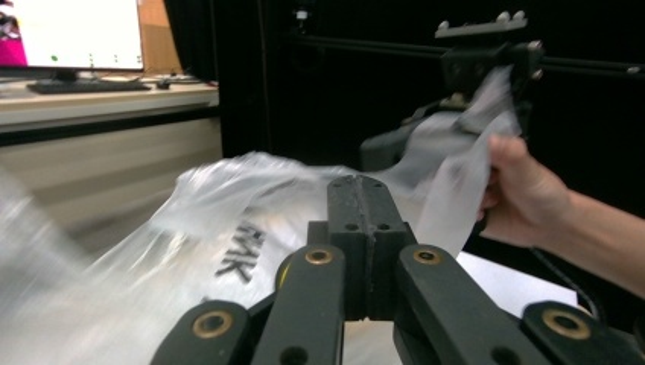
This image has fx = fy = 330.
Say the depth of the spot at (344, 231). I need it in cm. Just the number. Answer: 8.0
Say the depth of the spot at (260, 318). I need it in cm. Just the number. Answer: 6.5
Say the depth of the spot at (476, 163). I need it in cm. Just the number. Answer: 20.5
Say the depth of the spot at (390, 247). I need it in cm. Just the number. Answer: 8.0
